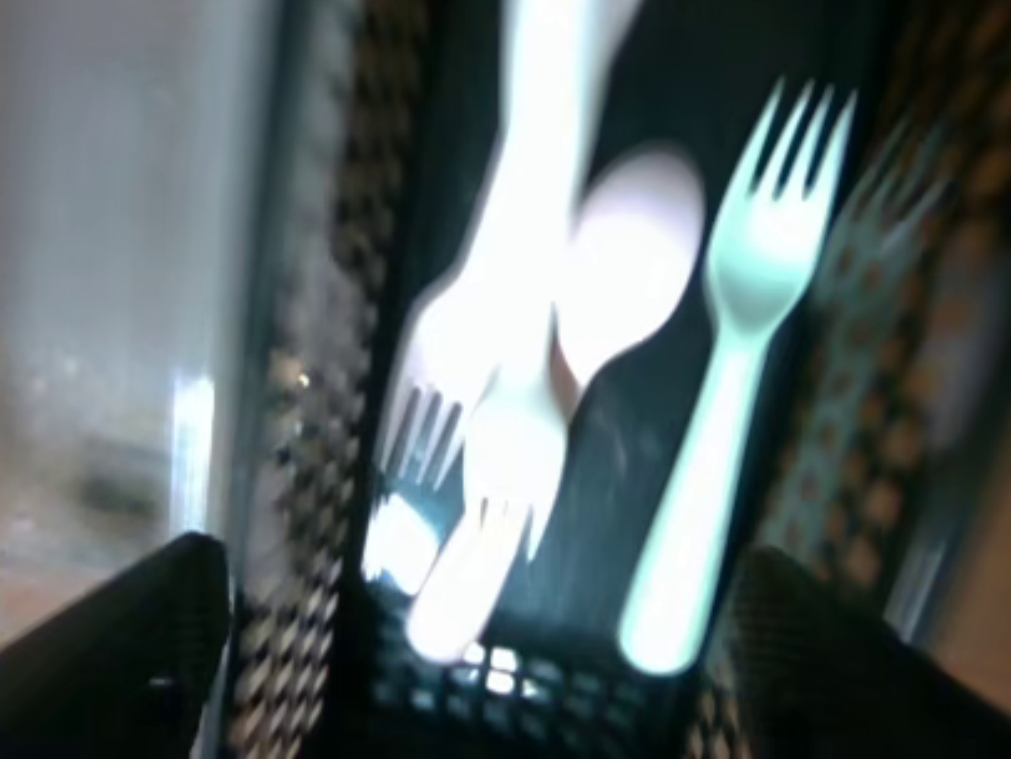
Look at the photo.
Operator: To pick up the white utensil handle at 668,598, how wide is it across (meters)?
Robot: 0.018 m
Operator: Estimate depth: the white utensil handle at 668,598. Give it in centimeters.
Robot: 22.4 cm
